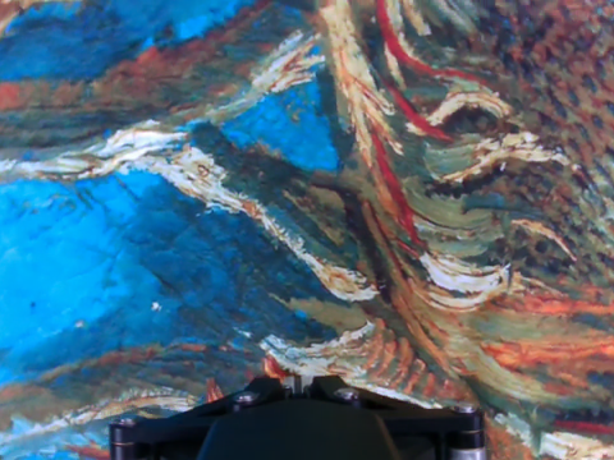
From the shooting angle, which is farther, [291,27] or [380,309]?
[380,309]

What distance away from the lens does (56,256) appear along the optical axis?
262mm

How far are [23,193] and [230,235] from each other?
3.69 inches

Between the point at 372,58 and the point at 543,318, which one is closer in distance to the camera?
the point at 372,58

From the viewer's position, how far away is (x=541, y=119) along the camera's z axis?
26.2 cm

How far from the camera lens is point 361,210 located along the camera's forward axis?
26.4 centimetres

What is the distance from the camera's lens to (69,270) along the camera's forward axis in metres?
0.264

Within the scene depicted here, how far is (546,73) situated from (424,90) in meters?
0.055

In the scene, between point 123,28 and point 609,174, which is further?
point 609,174

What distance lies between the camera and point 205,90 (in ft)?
0.832

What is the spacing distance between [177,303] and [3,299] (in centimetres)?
7.9

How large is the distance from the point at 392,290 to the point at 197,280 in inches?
3.59

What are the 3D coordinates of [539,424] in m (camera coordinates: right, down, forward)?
(0.115, 0.097, 0.287)

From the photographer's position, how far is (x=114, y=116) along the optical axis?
253 mm

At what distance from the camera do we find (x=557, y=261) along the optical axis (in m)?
0.274

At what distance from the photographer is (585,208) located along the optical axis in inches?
10.62

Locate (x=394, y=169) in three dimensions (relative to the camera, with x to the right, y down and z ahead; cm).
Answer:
(3.9, -2.7, 26.0)

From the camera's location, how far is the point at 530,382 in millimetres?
283

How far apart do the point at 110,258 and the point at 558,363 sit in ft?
0.714

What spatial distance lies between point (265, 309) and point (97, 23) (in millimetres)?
145

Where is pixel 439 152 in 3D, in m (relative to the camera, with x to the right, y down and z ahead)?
(0.060, -0.035, 0.261)
